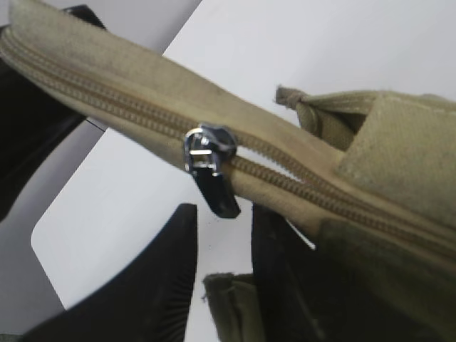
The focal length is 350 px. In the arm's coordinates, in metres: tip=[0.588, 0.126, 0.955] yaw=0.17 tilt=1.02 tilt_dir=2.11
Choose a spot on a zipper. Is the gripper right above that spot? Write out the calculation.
Zipper: pixel (83, 88)
Where the gripper would land: (349, 291)
Error right in the image ≈ -0.010 m
Error up in the image ≈ 0.026 m
Image right, in the arm's axes = (cos(yaw), sin(yaw)) = (cos(0.17), sin(0.17)) = (0.986, 0.169)
Image up, in the arm's axes = (-sin(yaw), cos(yaw)) = (-0.169, 0.986)
Move = error right * image right + error up * image up = -0.010 * (0.986, 0.169) + 0.026 * (-0.169, 0.986) = (-0.014, 0.024) m
Target = tip + move = (0.588, 0.126) + (-0.014, 0.024) = (0.574, 0.150) m
Length of the move = sqrt((-0.014)^2 + 0.024^2) = 0.028 m
Lined up (within 0.02 m)? 0.028 >= 0.02, so no
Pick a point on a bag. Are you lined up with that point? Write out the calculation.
Bag: pixel (369, 194)
Where the gripper would land: (349, 291)
Error right in the image ≈ 0.050 m
Error up in the image ≈ 0.000 m
Image right, in the arm's axes = (cos(yaw), sin(yaw)) = (cos(0.17), sin(0.17)) = (0.986, 0.169)
Image up, in the arm's axes = (-sin(yaw), cos(yaw)) = (-0.169, 0.986)
Move = error right * image right + error up * image up = 0.050 * (0.986, 0.169) + 0.000 * (-0.169, 0.986) = (0.049, 0.008) m
Target = tip + move = (0.588, 0.126) + (0.049, 0.008) = (0.637, 0.134) m
Length of the move = sqrt(0.049^2 + 0.008^2) = 0.050 m
Lined up (within 0.02 m)? 0.050 >= 0.02, so no
